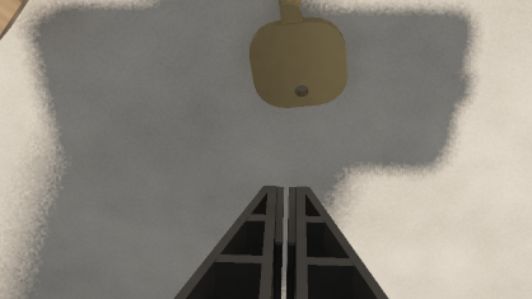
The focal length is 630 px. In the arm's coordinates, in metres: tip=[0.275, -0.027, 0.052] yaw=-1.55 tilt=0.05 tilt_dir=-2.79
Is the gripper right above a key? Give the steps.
Key: pixel (297, 51)
Going straight down, the gripper lands at: (286, 51)
Gap right in the image: about 0.003 m
Gap up in the image: about 0.000 m
Image right, in the arm's axes = (cos(yaw), sin(yaw)) = (cos(-1.55), sin(-1.55)) = (0.021, -1.000)
Image up, in the arm's axes = (-sin(yaw), cos(yaw)) = (1.000, 0.021)
Move = gap right * image right + gap up * image up = 0.003 * (0.021, -1.000) + 0.000 * (1.000, 0.021) = (0.000, -0.003) m
Goal = tip + move = (0.275, -0.027) + (0.000, -0.003) = (0.275, -0.030) m
Distance to move = sqrt(0.000^2 + (-0.003)^2) = 0.003 m
Lined up (within 0.02 m)? 0.003 < 0.02, so yes
